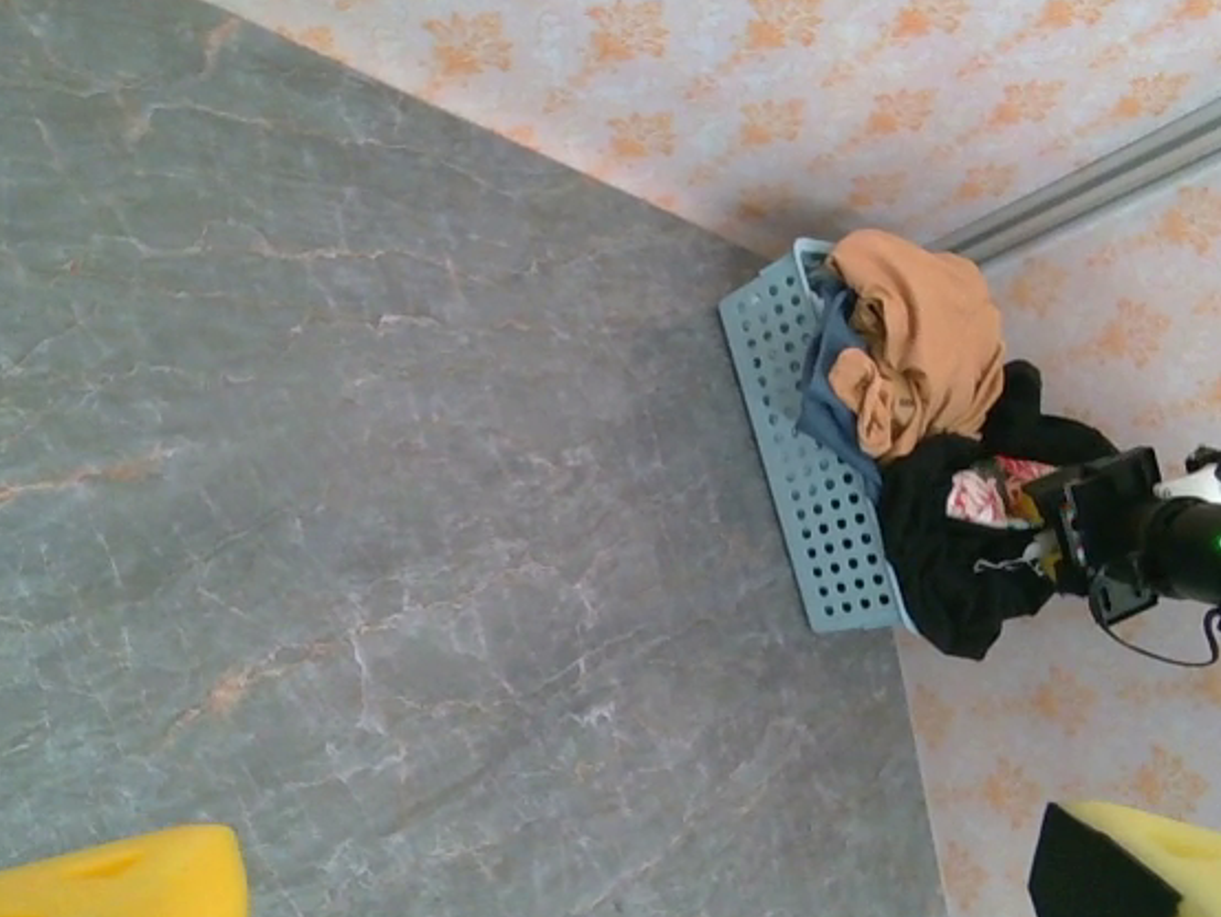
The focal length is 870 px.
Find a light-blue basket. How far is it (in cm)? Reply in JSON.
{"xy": [827, 521], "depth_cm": 63.1}
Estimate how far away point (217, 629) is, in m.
0.36
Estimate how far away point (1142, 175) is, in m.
0.69
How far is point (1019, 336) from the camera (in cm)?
77.1
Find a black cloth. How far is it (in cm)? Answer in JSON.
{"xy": [959, 605], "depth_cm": 60.4}
